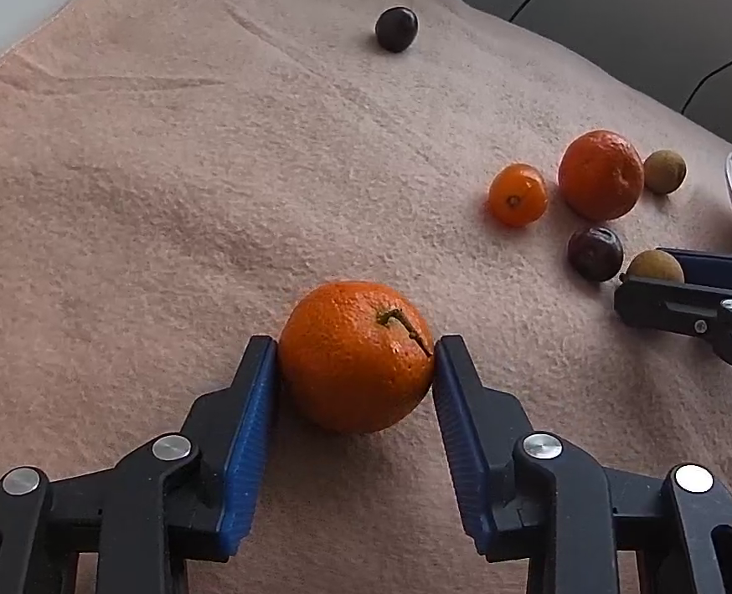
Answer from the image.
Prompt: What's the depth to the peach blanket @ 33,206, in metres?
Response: approx. 0.128 m

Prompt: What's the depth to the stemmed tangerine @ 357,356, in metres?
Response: approx. 0.106 m

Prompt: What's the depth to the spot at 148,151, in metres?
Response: approx. 0.155 m

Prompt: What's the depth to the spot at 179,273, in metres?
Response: approx. 0.136 m

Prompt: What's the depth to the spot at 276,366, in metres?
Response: approx. 0.115 m

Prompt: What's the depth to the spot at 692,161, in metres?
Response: approx. 0.304 m

